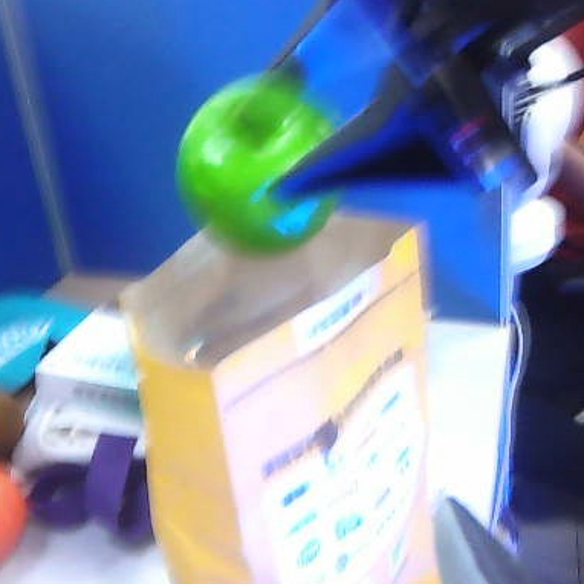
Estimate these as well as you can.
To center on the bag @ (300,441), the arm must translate right.
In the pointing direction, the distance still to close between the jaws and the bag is 17 centimeters.
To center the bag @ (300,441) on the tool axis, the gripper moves 4 centimeters right and 16 centimeters down.
